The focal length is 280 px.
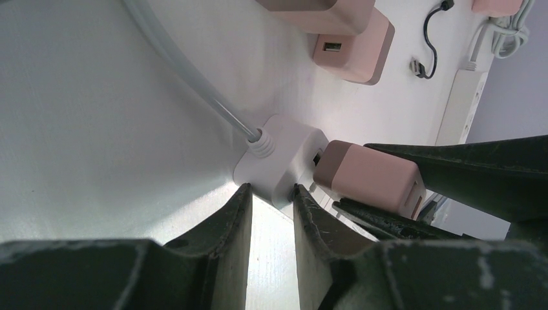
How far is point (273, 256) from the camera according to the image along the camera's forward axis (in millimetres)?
213

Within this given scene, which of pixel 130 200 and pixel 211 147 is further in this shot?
pixel 211 147

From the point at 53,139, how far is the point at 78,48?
1.24 inches

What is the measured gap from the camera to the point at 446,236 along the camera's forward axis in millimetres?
101

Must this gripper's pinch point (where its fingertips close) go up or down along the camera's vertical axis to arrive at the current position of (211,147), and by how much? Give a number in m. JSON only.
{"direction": "up", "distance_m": 0.022}

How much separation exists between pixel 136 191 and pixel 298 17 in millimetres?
108

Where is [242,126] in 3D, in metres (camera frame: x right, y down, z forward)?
(-0.017, -0.015, 0.139)

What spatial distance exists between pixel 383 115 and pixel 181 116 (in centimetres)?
21.0

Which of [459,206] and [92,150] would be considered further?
[459,206]

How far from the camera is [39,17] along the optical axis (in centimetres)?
8.2

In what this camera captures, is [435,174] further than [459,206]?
No

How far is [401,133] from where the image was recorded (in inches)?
12.67

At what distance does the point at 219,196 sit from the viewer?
15.4cm

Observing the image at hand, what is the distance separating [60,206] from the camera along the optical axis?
10.0cm

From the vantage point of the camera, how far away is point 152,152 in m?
0.119

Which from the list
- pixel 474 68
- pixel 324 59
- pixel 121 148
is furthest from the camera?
pixel 474 68

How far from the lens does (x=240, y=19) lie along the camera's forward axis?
12.8cm

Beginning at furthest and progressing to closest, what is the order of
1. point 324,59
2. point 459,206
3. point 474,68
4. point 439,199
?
point 459,206 > point 439,199 > point 474,68 > point 324,59

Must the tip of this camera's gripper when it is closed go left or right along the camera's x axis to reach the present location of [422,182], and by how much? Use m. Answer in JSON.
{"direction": "right", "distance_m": 0.073}

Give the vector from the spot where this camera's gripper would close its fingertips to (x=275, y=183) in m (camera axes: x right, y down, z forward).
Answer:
(0.002, -0.004, -0.012)

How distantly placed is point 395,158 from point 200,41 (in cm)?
10.0

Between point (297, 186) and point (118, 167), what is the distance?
0.079m

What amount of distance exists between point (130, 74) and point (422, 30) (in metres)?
0.278

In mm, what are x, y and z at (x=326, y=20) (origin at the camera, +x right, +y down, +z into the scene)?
(23, -61, 124)

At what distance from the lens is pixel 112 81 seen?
0.327 feet

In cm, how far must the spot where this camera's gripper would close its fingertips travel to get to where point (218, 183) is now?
3.0

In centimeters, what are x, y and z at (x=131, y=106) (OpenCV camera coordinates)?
(-5.6, -1.9, 10.7)
